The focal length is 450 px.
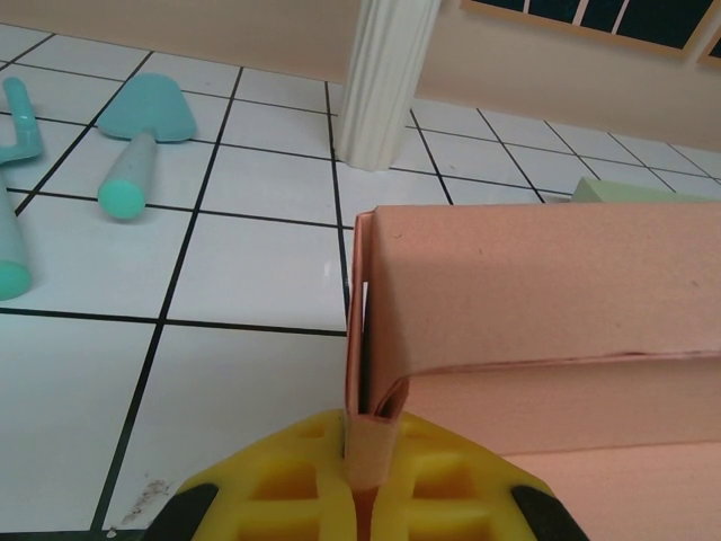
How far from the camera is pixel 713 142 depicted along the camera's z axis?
0.69 m

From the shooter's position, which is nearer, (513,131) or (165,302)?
(165,302)

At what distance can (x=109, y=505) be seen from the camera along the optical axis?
0.531 ft

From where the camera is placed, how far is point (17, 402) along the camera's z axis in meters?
0.18

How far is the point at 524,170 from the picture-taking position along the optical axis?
463mm

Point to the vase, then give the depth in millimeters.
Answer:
[389, 79], 339 millimeters

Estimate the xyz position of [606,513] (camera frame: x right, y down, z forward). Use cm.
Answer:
(8.1, 7.9, 14.4)

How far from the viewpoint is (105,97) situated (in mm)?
397

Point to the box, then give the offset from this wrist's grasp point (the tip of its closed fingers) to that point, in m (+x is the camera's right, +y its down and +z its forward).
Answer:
(542, 304), offset (0.024, -0.030, -0.032)

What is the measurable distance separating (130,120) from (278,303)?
0.714 ft

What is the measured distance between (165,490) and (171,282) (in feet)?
0.38

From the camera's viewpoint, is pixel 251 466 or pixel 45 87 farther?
pixel 45 87

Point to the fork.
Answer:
(11, 225)

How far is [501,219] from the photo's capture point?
76 mm

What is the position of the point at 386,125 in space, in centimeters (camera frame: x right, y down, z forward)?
(2.4, -12.1, 36.7)

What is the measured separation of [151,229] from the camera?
278 mm

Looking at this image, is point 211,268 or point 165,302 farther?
point 211,268

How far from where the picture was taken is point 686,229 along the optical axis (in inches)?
2.98

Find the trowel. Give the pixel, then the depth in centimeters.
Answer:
[141, 136], 32.4 centimeters

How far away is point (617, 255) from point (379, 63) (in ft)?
1.00

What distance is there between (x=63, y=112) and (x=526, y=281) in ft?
1.39
